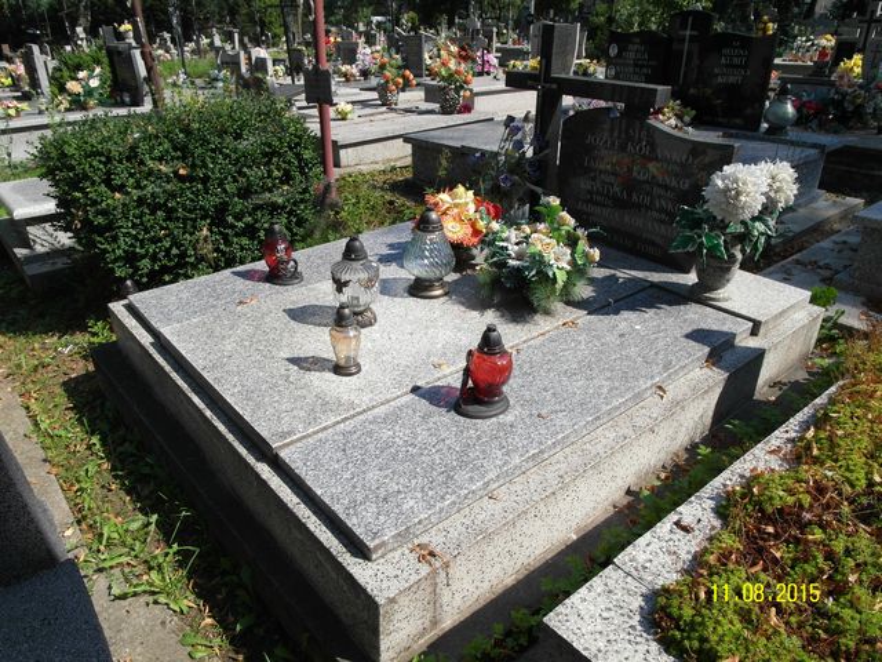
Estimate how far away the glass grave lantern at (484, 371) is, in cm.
157.7
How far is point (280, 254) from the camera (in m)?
2.504
